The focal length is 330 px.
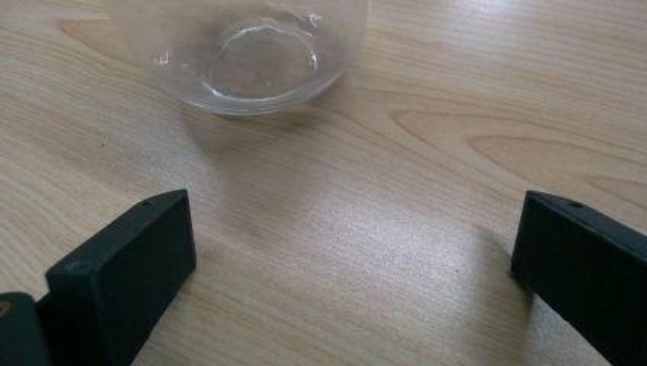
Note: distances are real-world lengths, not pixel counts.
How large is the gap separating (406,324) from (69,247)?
0.101 meters

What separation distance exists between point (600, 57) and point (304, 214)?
0.139m

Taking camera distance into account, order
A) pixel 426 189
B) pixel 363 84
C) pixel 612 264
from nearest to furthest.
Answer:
pixel 612 264, pixel 426 189, pixel 363 84

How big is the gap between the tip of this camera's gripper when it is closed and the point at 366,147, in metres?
0.020

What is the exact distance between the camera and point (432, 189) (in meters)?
0.107

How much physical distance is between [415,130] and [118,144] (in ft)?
0.350

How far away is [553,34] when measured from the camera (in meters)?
0.143

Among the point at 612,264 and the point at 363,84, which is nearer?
the point at 612,264

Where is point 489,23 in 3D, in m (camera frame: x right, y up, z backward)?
(0.074, 0.071, -0.147)

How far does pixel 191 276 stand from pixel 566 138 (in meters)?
0.133

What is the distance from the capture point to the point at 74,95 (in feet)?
0.424

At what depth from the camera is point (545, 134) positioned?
117 millimetres

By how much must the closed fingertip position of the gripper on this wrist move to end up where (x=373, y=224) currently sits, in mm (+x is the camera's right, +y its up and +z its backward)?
(7, -6, 10)

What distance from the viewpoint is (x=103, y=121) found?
0.123m

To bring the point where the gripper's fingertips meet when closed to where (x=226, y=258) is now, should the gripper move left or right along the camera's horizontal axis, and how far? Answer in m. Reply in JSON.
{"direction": "left", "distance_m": 0.037}

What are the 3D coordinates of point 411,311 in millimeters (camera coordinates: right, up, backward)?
(24, -35, -90)

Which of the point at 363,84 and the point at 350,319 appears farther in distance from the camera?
the point at 363,84

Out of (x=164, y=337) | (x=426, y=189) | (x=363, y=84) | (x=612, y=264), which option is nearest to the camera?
(x=612, y=264)

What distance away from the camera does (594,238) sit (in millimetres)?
63

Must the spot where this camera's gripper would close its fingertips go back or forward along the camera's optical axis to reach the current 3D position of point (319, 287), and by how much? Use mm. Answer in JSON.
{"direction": "back", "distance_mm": 19}

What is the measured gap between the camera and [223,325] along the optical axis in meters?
0.089

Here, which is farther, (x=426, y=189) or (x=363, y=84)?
(x=363, y=84)

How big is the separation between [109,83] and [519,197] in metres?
0.158

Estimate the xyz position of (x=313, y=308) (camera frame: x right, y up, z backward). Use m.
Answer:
(-0.003, -0.035, -0.091)

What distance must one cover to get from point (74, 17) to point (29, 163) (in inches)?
3.17

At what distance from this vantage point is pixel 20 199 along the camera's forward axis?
0.108m

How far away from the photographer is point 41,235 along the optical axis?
0.333ft
